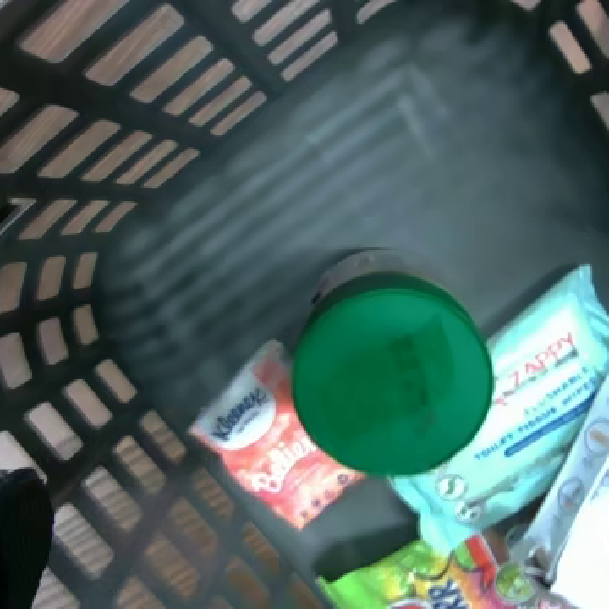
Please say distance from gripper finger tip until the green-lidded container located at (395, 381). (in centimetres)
8 cm
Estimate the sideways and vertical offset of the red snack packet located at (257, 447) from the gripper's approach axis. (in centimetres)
3 cm left / 9 cm down
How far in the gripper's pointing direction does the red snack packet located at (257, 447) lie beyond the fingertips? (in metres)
0.12 m
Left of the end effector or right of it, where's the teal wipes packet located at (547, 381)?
Right
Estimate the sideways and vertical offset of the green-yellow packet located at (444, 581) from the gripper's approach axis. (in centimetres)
5 cm right / 16 cm down
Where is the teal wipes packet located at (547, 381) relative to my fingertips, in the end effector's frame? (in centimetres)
9 cm right / 6 cm down / 13 cm forward
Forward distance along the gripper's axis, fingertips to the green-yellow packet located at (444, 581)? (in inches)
4 in
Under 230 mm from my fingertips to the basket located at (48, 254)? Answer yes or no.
Yes
